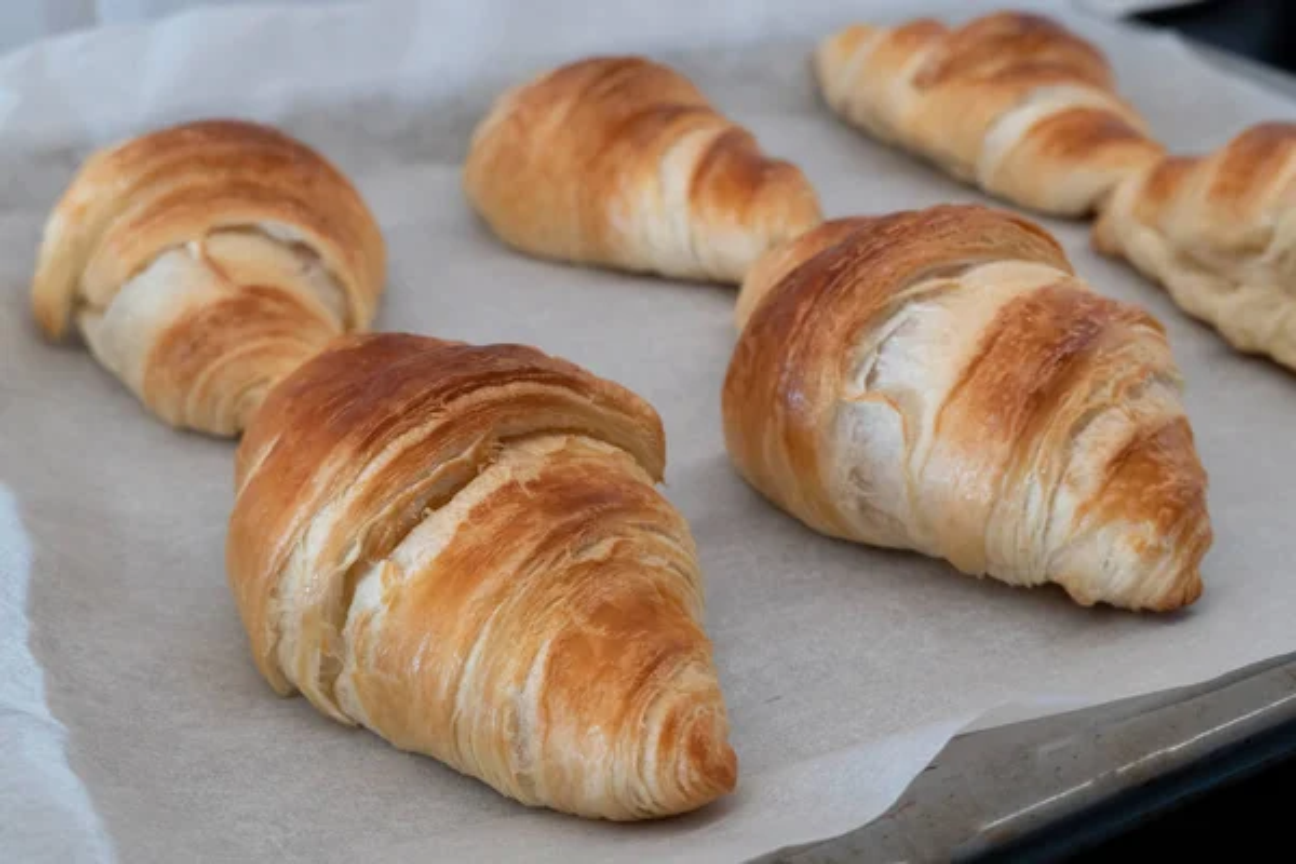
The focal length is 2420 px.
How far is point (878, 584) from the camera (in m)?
0.497
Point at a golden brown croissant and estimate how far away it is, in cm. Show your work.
Pixel: (482, 573)
Edge pixels: (275, 392), (729, 789)
Size in the image = sqrt((729 - 275)^2 + (789 - 392)^2) = 603 px
Real size ≈ 11.0 cm
Distance from the camera = focal length * real size / size in the image = 2420 * 11.0 / 603 = 44.1 cm
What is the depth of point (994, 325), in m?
0.489
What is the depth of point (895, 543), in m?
0.498
